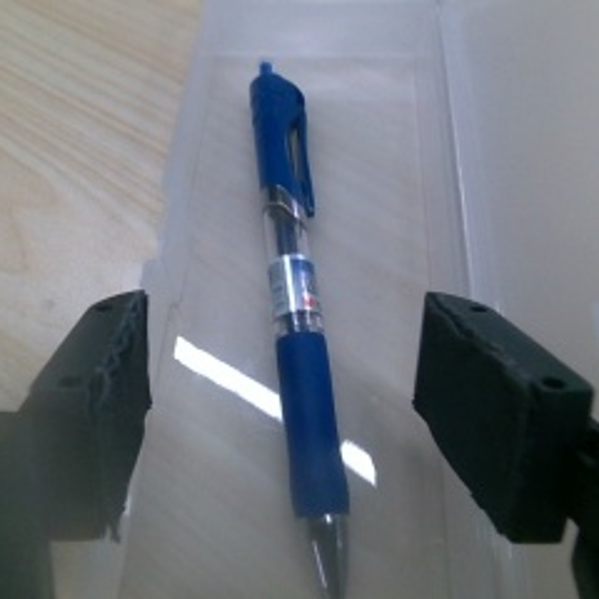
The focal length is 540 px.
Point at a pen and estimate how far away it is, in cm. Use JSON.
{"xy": [315, 480], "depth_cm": 11.2}
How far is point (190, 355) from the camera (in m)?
0.135
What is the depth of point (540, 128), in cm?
16.1
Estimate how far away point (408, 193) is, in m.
0.153
